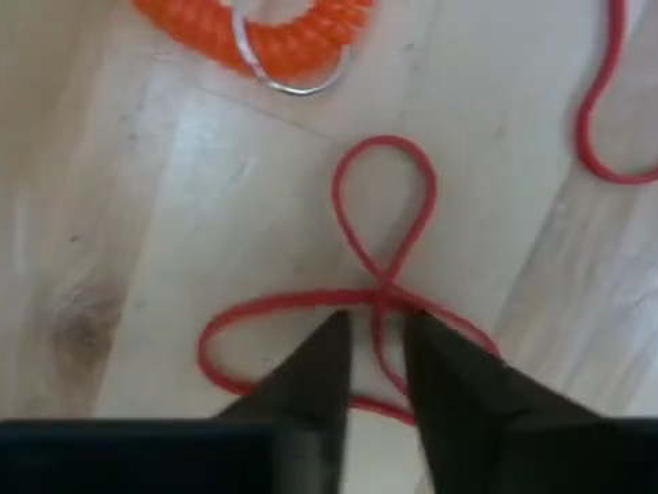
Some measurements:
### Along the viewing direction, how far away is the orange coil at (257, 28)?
Around 9 centimeters.

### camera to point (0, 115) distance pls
Around 9 centimeters.

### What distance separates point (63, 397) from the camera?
Around 11 centimeters.

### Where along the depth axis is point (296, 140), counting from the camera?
Around 10 centimeters.

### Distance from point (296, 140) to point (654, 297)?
Around 10 centimeters.

